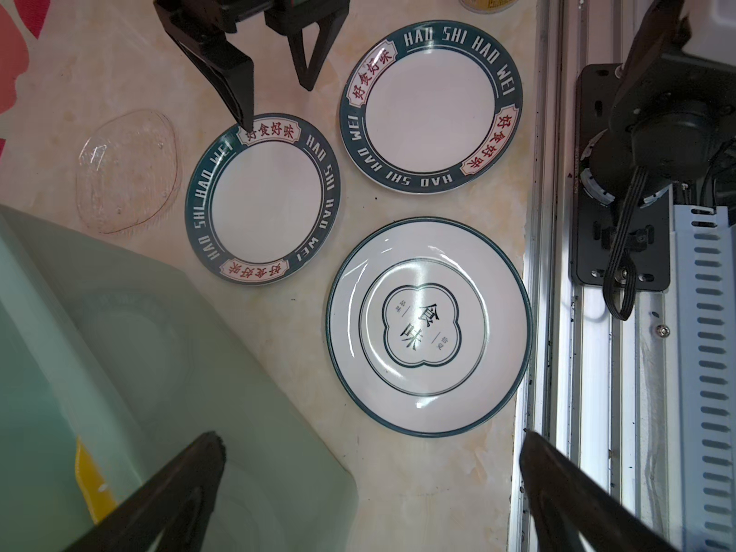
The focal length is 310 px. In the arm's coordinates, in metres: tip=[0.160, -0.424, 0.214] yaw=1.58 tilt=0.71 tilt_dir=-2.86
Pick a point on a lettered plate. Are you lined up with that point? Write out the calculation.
Lettered plate: at (430, 336)
Going straight down, the gripper lands at: (414, 376)
Gap right in the image ≈ 0.015 m
Gap up in the image ≈ 0.034 m
Image right, in the arm's axes = (cos(yaw), sin(yaw)) = (cos(1.58), sin(1.58)) = (-0.009, 1.000)
Image up, in the arm's axes = (-sin(yaw), cos(yaw)) = (-1.000, -0.009)
Move = gap right × image right + gap up × image up = 0.015 × (-0.009, 1.000) + 0.034 × (-1.000, -0.009) = (-0.034, 0.015) m
Goal = tip + move = (0.160, -0.424) + (-0.034, 0.015) = (0.126, -0.409) m
Distance to move = √((-0.034)² + 0.015²) = 0.037 m
Lined up (within 0.02 m)? 0.037 ≥ 0.02, so no
